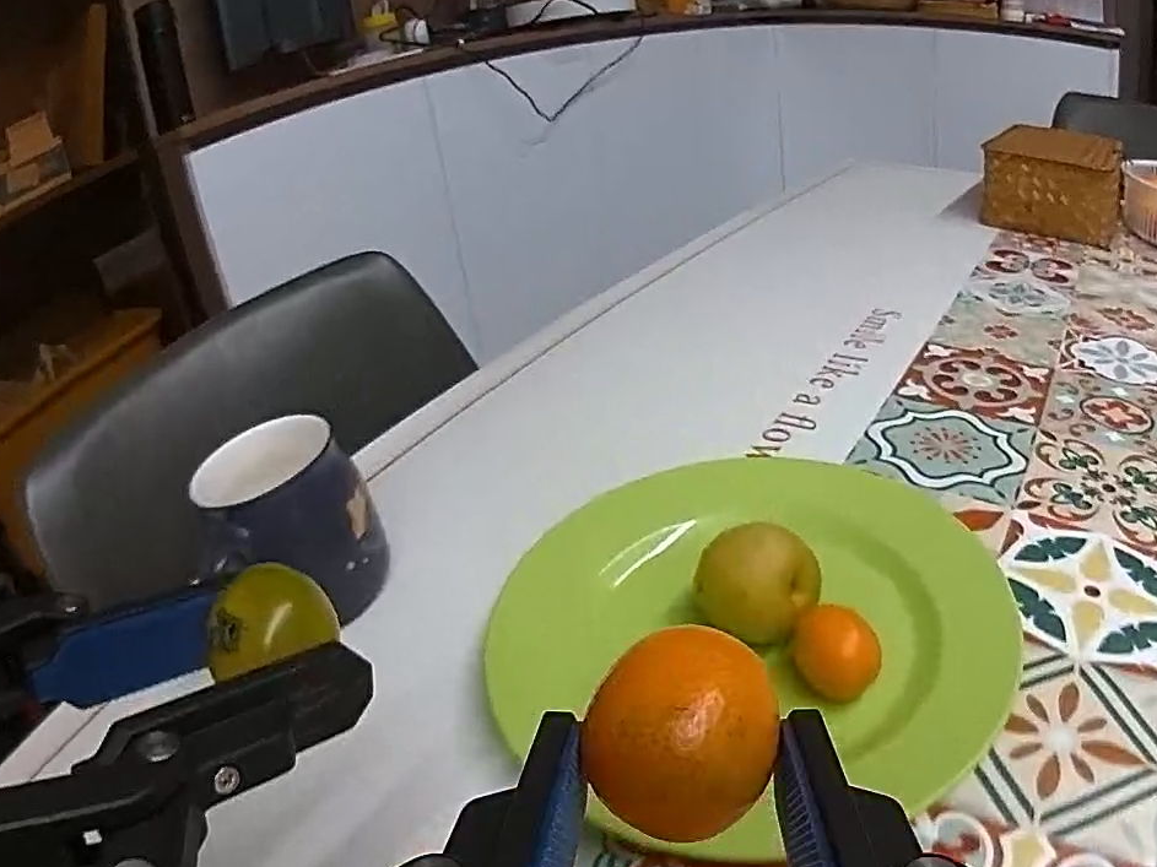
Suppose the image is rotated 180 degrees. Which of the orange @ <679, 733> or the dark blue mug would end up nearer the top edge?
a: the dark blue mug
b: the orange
b
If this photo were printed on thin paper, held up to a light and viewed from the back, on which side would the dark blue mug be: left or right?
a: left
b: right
b
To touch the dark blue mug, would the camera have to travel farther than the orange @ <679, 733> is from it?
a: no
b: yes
b
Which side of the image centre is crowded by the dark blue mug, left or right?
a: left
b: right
a
